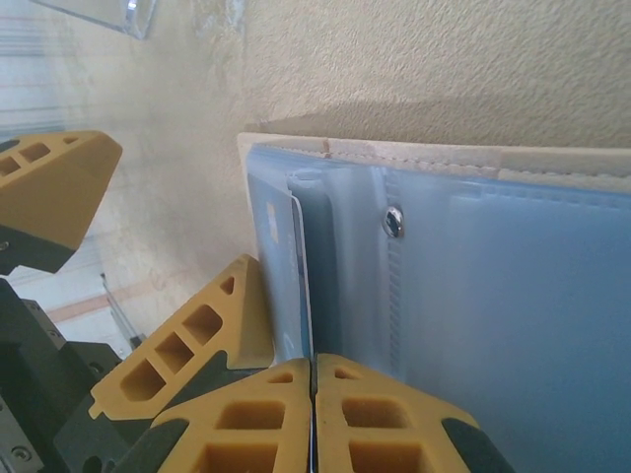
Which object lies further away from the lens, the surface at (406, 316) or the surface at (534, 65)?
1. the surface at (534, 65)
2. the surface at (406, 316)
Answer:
2. the surface at (406, 316)
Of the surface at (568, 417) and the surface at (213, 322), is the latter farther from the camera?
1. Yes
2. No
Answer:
1. Yes
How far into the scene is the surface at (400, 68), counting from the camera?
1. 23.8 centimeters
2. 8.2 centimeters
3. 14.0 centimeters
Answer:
2. 8.2 centimeters
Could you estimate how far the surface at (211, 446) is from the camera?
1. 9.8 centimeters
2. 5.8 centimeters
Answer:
2. 5.8 centimeters
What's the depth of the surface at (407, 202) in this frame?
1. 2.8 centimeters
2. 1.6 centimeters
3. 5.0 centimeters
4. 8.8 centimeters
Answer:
4. 8.8 centimeters
